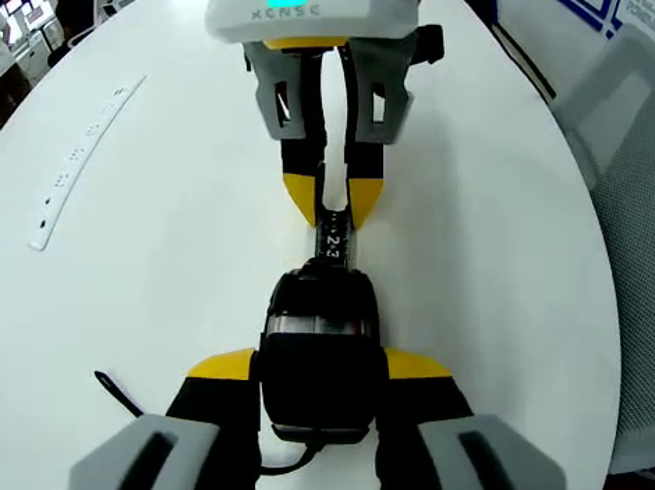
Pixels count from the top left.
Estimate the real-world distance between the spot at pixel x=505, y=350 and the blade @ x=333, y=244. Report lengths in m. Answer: 0.140
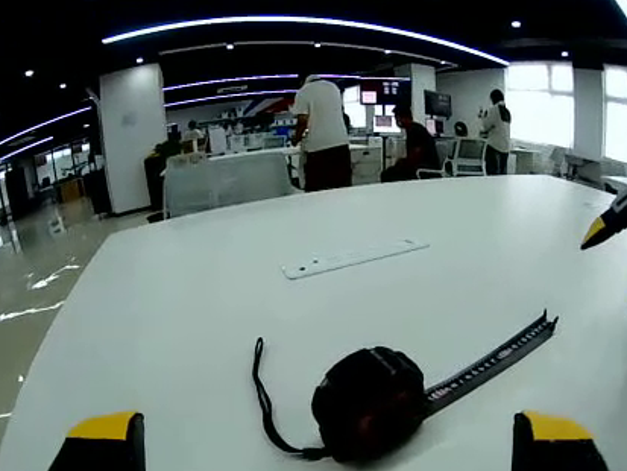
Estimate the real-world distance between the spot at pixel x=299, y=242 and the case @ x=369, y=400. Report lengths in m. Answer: 0.512
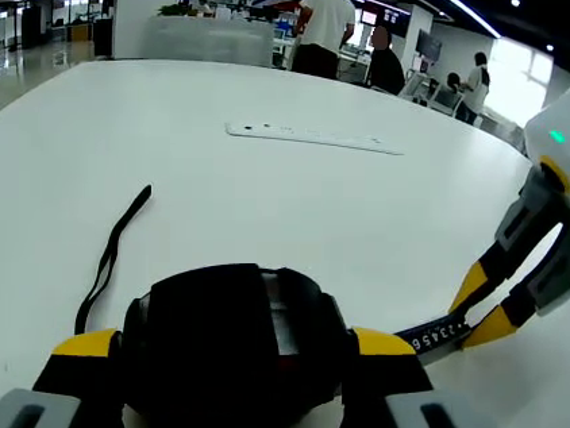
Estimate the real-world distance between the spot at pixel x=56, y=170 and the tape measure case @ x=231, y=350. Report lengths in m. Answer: 0.277
